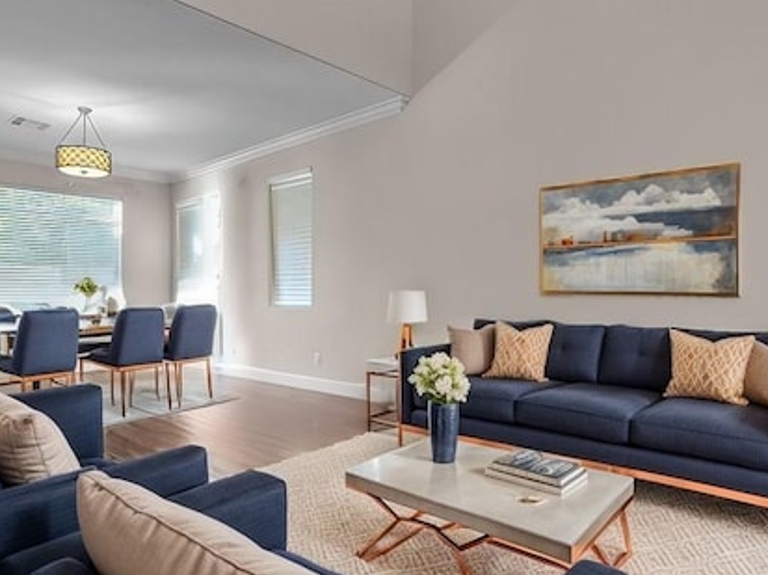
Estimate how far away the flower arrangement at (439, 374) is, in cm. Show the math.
Endpoints: (408, 379), (469, 379)
Real size ≈ 25.8 cm
Apparent size = 469 - 408 = 61 px
Focal length ≈ 550 px
Depth = focal length × real size / apparent size = 550 × 25.8 / 61 = 232.6 cm
